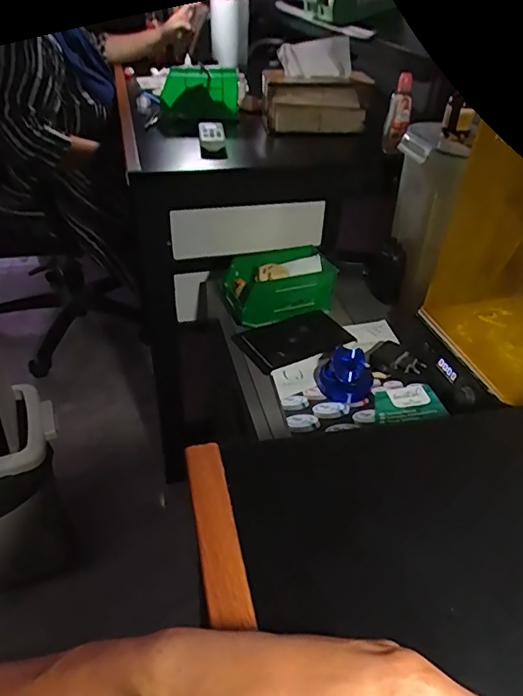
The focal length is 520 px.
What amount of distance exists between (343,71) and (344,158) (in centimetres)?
15.4

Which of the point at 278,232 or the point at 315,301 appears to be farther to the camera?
the point at 278,232

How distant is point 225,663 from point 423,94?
1.159m

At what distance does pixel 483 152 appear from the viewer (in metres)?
0.612

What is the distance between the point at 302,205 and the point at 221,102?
10.45 inches

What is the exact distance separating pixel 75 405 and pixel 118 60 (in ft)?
3.013

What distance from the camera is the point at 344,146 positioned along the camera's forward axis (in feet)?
3.382

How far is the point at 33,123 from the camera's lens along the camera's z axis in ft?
3.362

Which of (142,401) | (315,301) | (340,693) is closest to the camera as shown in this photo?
(340,693)

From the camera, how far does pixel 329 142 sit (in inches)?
40.55

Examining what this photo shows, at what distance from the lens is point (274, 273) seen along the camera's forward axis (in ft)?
2.685

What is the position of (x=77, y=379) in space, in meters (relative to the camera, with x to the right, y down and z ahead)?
(-0.556, 0.094, 1.570)

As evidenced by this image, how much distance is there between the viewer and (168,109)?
3.276ft

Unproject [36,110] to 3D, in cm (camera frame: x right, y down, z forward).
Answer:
(-43.5, -45.9, 100.4)

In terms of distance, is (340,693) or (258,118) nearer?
(340,693)

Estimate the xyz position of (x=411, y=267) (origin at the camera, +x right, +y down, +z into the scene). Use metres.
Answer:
(0.241, -0.129, 0.837)

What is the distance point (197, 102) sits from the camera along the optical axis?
0.997 metres

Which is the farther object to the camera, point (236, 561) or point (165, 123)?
point (165, 123)

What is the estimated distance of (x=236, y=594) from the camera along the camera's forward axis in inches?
11.37

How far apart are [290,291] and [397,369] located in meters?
0.207

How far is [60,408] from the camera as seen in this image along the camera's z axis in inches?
58.53

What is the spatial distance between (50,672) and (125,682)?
0.044m

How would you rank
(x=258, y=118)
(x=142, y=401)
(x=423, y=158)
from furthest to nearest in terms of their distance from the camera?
(x=142, y=401)
(x=258, y=118)
(x=423, y=158)
